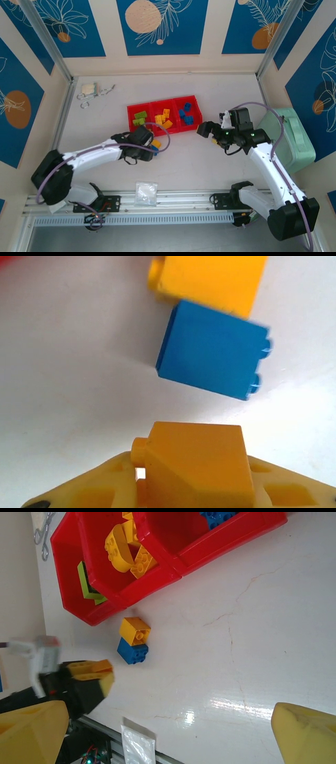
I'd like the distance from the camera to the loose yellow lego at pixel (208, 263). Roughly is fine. Its depth is about 101 millimeters.
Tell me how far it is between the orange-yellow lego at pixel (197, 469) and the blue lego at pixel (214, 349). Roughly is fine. It comes to 52 millimeters.
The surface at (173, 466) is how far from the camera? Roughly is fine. The surface at (173, 466) sits about 70 millimeters away.
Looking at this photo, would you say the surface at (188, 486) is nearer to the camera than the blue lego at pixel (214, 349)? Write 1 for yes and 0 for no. 1
